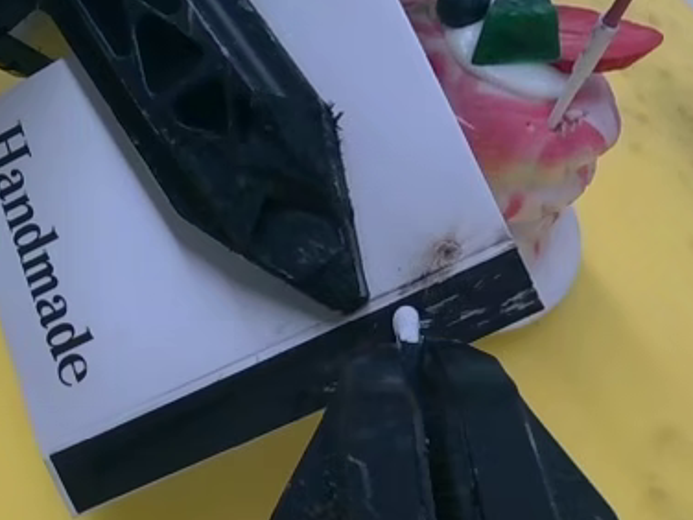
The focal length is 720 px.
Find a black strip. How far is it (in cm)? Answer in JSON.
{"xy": [489, 295], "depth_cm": 11.1}
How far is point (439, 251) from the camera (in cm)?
11.3
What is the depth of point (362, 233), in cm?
11.5
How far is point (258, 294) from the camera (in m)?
0.117
